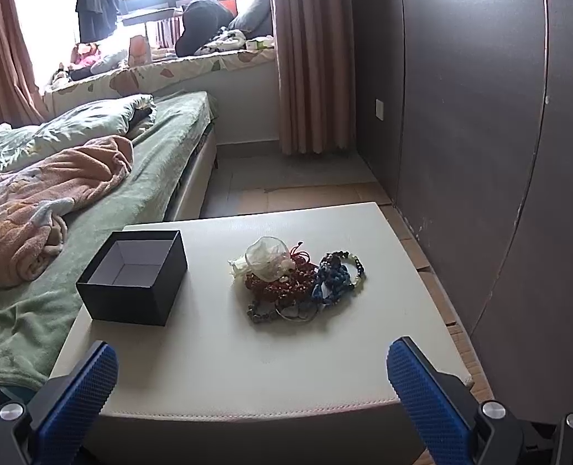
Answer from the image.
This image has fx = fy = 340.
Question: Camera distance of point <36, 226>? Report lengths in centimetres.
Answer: 48.8 cm

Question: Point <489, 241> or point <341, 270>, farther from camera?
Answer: point <489, 241>

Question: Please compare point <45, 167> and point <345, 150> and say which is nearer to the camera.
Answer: point <45, 167>

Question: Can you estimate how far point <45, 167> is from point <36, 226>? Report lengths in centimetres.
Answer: 23.7 cm

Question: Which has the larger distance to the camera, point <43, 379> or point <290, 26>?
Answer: point <290, 26>

